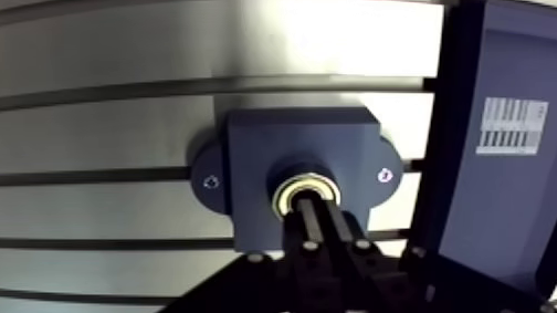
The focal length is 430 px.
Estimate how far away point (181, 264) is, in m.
0.270
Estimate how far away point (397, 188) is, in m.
0.233
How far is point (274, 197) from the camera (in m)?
0.209
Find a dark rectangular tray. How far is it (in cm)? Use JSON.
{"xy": [506, 229], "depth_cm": 25.5}
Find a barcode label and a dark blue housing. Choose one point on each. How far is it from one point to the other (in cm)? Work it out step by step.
Barcode label: pixel (514, 127), depth ≈ 21.8 cm
Dark blue housing: pixel (252, 146), depth ≈ 20.4 cm
Offset in the image plane ≈ 16.1 cm
Depth offset = 21.8 - 20.4 = 1.4 cm
Distance = √(offset in the image plane² + depth offset²) = √(16.1² + 1.4²) = 16.2 cm
